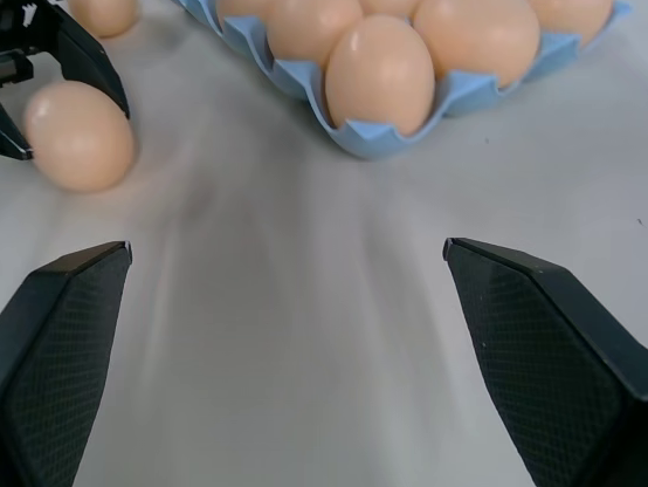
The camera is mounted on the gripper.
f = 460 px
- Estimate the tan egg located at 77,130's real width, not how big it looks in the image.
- Around 3.9 centimeters across.
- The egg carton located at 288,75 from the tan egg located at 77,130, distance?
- Around 8.5 centimeters, point to point.
